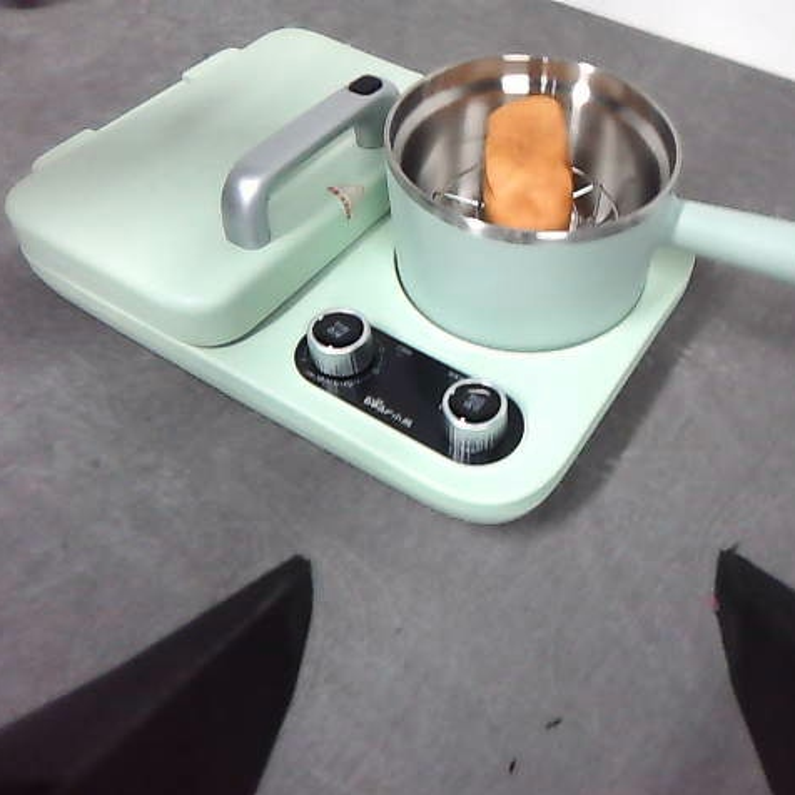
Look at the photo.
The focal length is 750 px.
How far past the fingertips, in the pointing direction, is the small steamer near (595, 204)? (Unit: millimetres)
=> 358mm
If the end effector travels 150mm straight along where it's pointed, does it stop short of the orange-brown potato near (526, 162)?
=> yes
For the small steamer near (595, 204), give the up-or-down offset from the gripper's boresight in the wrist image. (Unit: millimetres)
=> 17mm up
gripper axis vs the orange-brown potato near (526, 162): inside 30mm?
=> no
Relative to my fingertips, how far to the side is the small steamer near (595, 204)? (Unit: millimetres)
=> 50mm to the right
